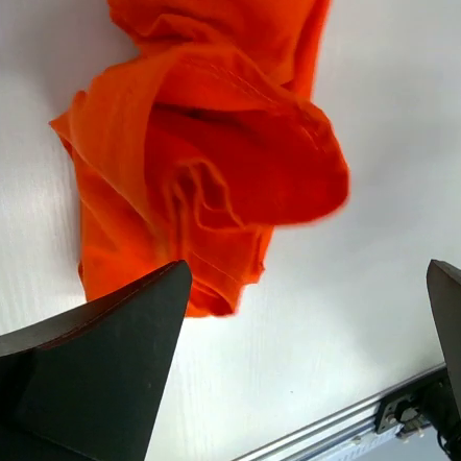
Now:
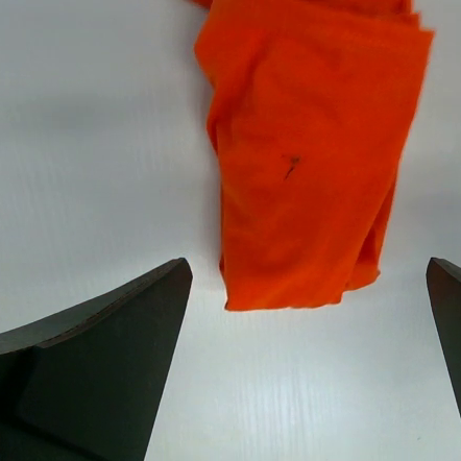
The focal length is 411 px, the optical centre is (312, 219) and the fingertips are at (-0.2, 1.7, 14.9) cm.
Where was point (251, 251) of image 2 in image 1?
[114, 273]
